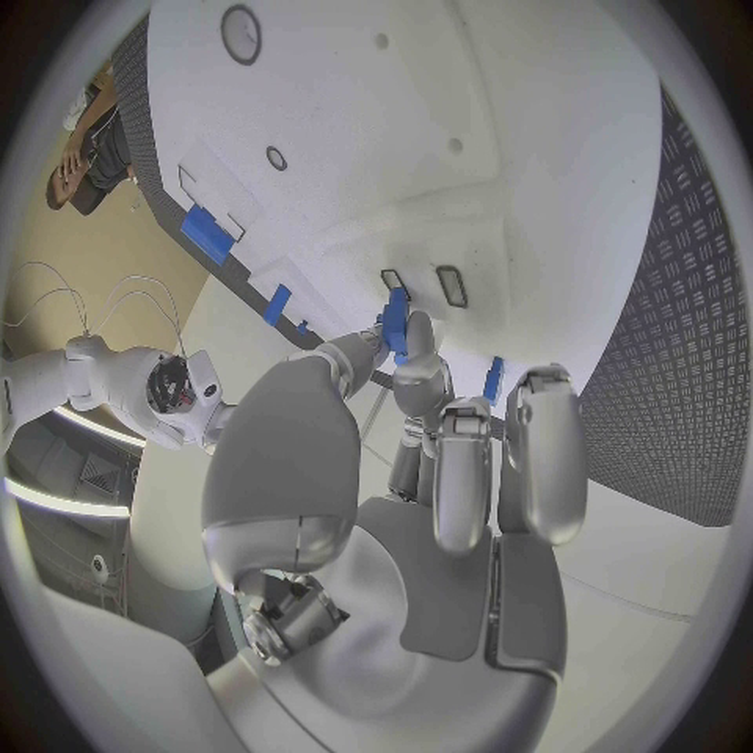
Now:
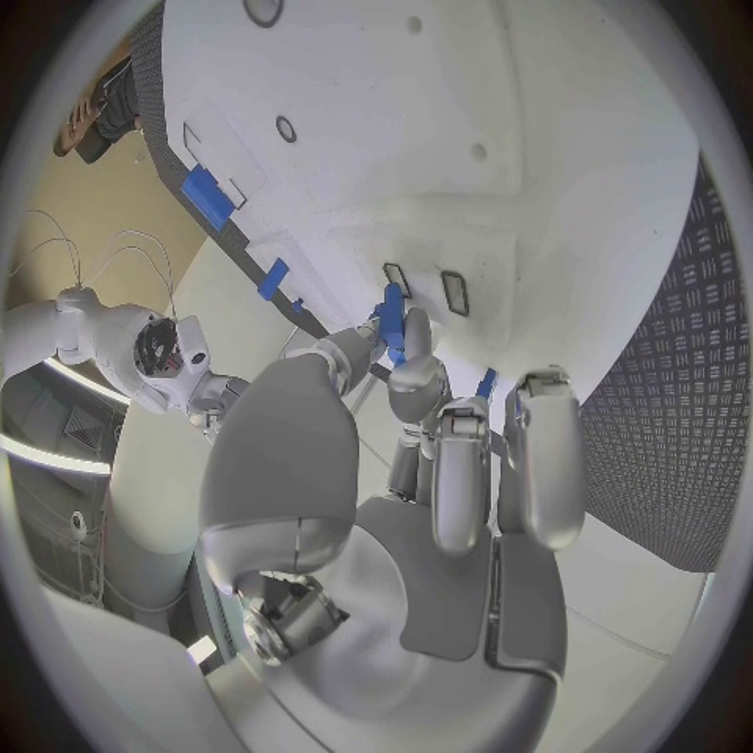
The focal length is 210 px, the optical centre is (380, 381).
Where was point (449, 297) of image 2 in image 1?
[447, 292]
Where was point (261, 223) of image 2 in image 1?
[260, 253]
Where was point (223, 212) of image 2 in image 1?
[223, 247]
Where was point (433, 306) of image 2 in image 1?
[433, 304]
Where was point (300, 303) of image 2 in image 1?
[304, 325]
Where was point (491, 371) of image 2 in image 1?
[498, 358]
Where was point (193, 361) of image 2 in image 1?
[206, 394]
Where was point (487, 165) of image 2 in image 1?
[464, 156]
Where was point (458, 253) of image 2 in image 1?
[450, 246]
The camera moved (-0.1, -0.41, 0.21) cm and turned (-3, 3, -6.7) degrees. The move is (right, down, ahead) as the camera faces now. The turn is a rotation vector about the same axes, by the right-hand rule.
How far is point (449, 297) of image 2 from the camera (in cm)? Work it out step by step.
Same point in image 1: (447, 292)
Lens distortion: too large to triangulate
Estimated depth ≈ 9.5 cm
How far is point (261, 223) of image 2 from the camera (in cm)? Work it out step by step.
Same point in image 1: (260, 253)
Lens distortion: too large to triangulate
Estimated depth ≈ 17.4 cm
